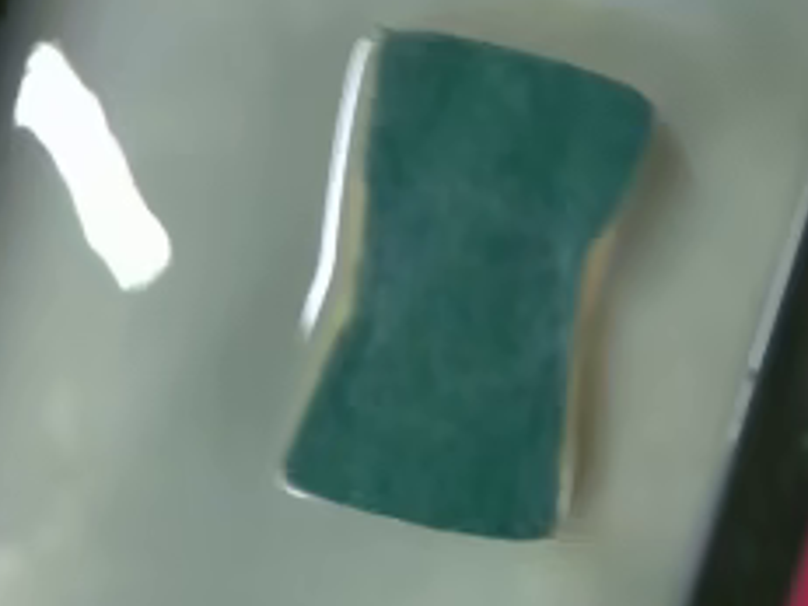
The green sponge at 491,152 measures 0.05 m across.
